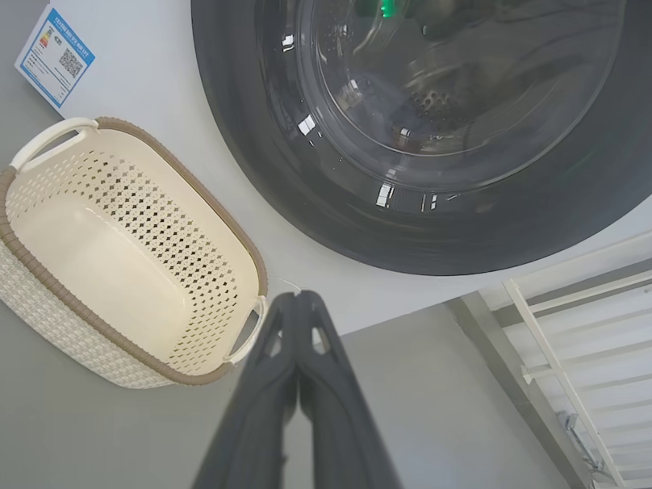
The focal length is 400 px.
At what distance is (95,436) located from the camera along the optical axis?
41.5 centimetres

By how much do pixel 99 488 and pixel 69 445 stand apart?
0.06m

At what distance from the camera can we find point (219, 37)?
352 mm

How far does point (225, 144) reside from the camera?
0.41 metres

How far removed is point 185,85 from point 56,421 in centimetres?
37.6

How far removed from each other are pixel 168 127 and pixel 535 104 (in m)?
0.39

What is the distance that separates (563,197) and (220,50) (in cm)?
34.9

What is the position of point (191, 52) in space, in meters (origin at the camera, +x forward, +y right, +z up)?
(0.390, -0.138, 0.197)

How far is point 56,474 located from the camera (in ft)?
1.22

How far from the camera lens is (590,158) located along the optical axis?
35.6cm

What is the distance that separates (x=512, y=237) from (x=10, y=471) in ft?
1.73

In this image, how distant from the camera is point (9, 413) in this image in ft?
1.18

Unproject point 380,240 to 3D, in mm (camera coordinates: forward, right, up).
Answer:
(441, 60, 5)

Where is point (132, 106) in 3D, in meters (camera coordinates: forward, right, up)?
(0.431, -0.220, 0.158)

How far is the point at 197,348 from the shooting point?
0.46m

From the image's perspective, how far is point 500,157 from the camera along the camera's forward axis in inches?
15.86

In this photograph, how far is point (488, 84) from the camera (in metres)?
0.38
